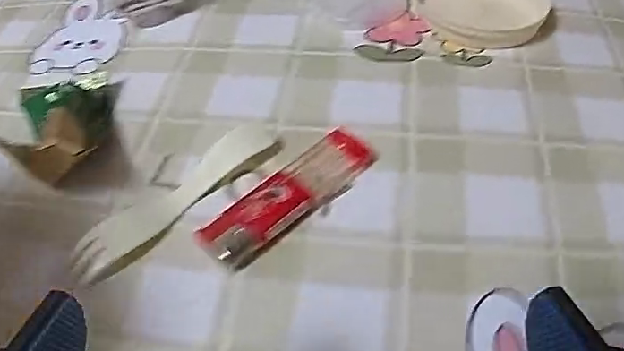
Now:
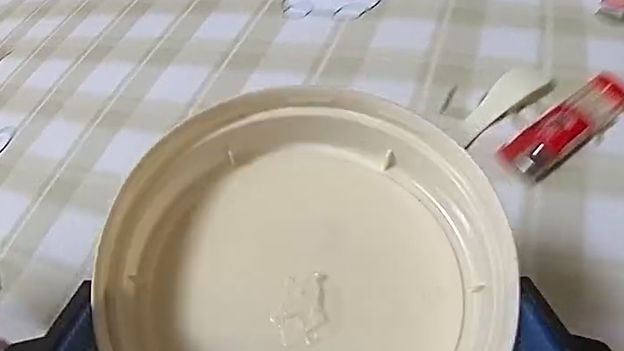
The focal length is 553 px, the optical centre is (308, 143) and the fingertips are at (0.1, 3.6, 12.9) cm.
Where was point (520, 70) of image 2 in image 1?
[246, 128]
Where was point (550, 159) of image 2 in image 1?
[253, 242]
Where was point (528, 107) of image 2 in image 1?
[246, 175]
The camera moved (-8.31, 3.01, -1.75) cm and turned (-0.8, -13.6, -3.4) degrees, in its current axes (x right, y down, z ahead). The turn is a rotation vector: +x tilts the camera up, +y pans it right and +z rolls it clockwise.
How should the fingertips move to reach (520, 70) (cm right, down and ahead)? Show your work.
Same point in image 1: (246, 128)
Lens distortion: too large to triangulate
Depth by eye ≈ 28.4 cm
Right of the camera ≈ 11.6 cm
Down from the camera ≈ -4.0 cm
Offset = (right, down, depth) − fingertips = (11.6, -4.0, 28.4) − (0.1, 3.6, 12.9) = (11.5, -7.6, 15.5) cm
If I closed now, would that point be between the fingertips? no
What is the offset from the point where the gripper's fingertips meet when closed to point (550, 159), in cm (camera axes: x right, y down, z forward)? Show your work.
Same point in image 1: (253, 242)
Lens distortion: too large to triangulate
Depth by eye ≈ 23.7 cm
Right of the camera ≈ 11.1 cm
Down from the camera ≈ 0.8 cm
Offset = (right, down, depth) − fingertips = (11.1, 0.8, 23.7) − (0.1, 3.6, 12.9) = (11.0, -2.8, 10.8) cm
If I closed now, would that point be between the fingertips? no
